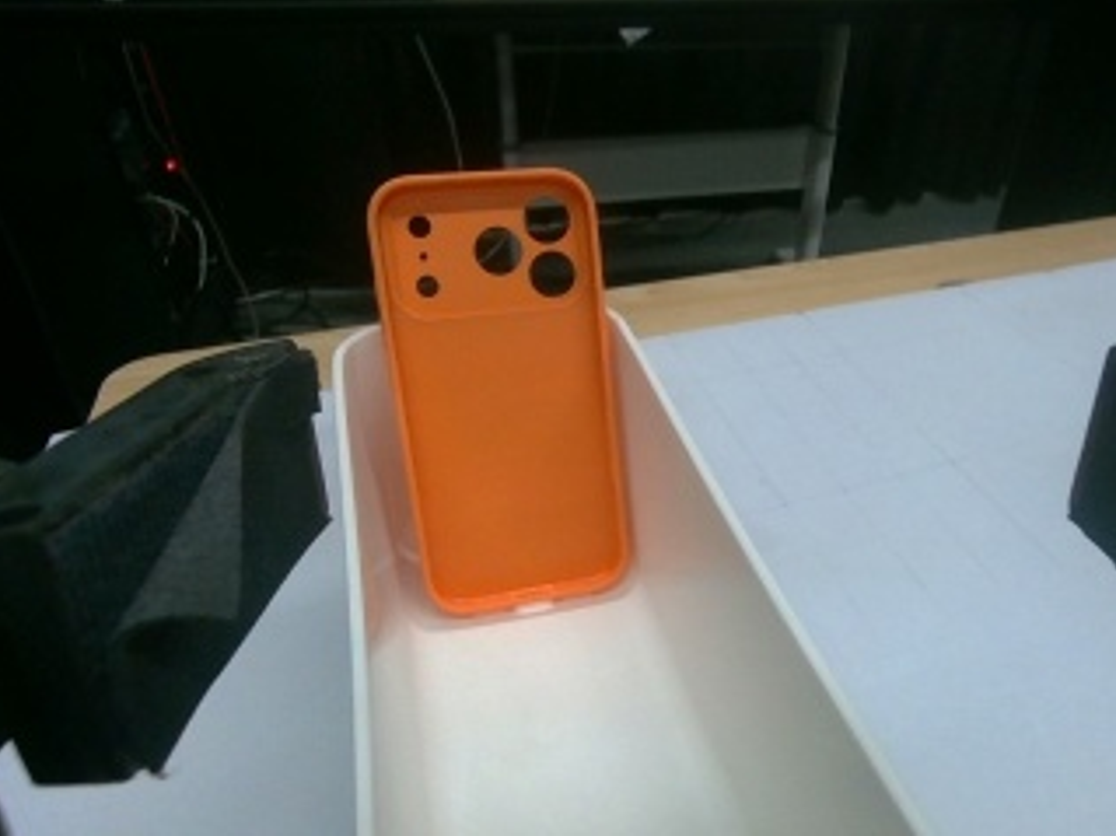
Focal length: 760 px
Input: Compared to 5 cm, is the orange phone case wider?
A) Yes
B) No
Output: A
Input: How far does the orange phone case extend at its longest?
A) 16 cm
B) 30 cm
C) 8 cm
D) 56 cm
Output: A
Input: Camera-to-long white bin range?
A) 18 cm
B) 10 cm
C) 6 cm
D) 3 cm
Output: A
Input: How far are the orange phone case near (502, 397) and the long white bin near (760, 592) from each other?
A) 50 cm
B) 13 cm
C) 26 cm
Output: B
